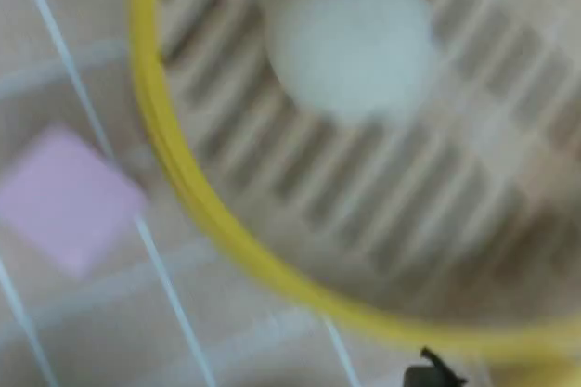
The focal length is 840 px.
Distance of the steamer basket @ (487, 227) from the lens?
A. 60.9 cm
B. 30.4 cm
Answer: B. 30.4 cm
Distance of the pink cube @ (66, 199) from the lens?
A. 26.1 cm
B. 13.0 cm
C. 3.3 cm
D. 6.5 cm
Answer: A. 26.1 cm
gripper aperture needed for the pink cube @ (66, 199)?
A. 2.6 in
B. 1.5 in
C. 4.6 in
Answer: B. 1.5 in
